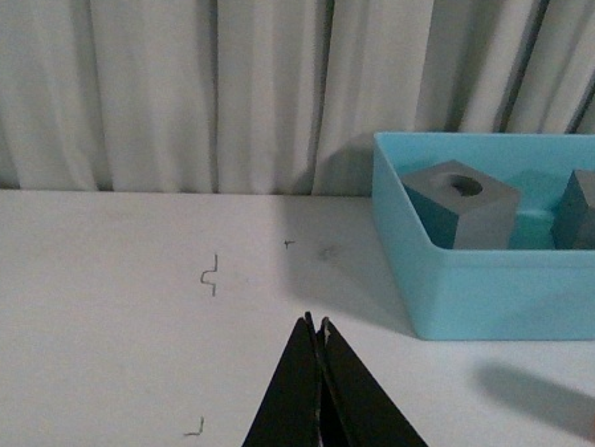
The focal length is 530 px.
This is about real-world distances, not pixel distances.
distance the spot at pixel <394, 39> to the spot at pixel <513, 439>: 0.384 m
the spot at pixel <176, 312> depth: 0.490 m
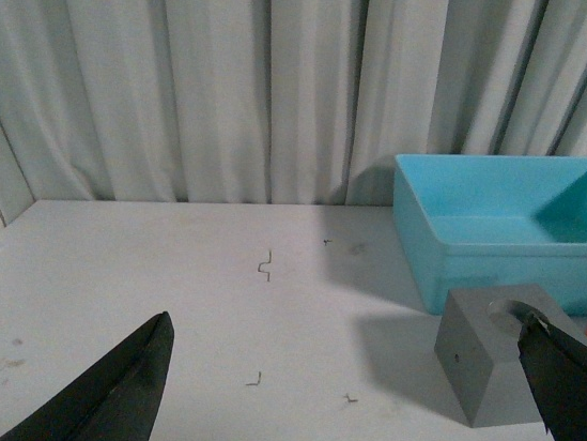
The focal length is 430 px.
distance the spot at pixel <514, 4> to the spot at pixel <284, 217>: 0.411 m
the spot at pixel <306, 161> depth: 0.643 m
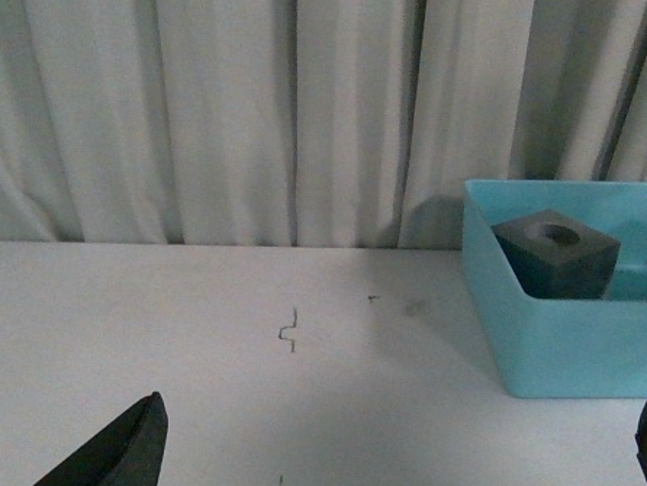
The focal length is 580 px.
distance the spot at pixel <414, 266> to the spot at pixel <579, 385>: 0.243 m
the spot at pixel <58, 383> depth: 0.489 m
